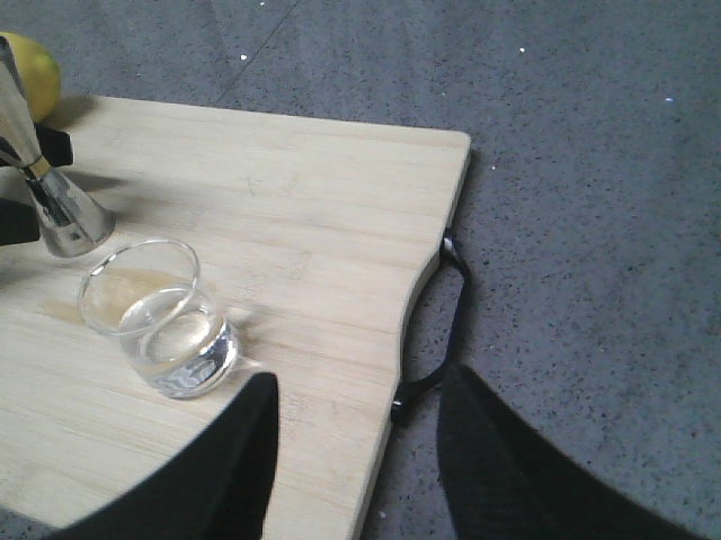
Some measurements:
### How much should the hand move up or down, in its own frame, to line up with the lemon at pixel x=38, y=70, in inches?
The gripper should go 2.3 inches up.

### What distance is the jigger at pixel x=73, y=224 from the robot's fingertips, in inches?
Around 10.0 inches, I'd say.

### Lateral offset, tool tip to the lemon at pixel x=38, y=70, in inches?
8.6 inches to the left or so.

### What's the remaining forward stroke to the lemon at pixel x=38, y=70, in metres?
Approx. 0.304 metres.

